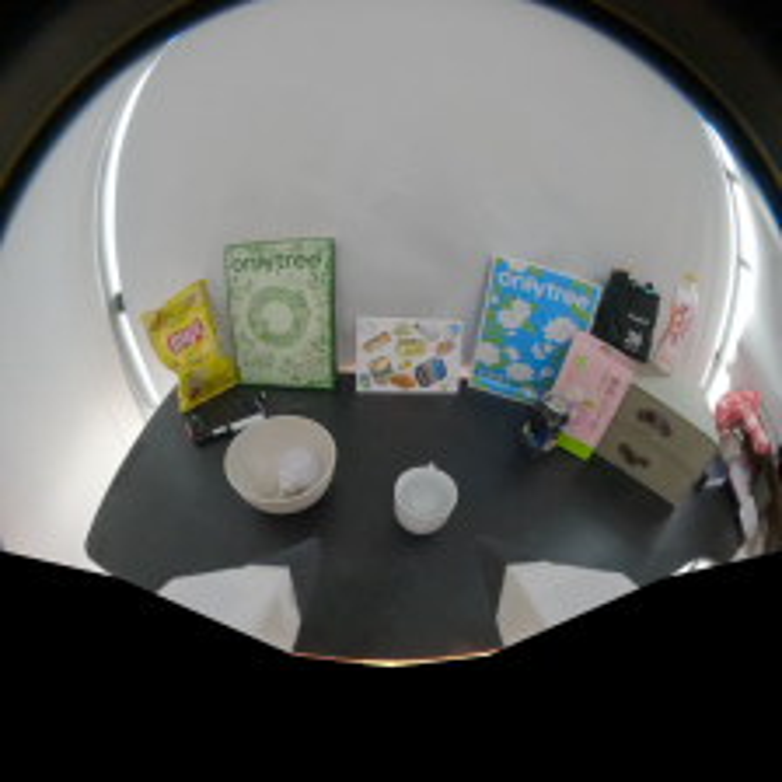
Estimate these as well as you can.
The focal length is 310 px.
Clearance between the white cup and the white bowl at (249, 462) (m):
0.079 m
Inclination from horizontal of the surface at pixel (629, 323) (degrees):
76 deg
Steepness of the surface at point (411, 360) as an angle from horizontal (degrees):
69 deg
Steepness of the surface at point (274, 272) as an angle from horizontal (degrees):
82 deg
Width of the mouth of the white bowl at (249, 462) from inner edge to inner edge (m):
0.140 m
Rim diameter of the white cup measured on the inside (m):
0.070 m
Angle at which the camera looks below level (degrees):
36 deg
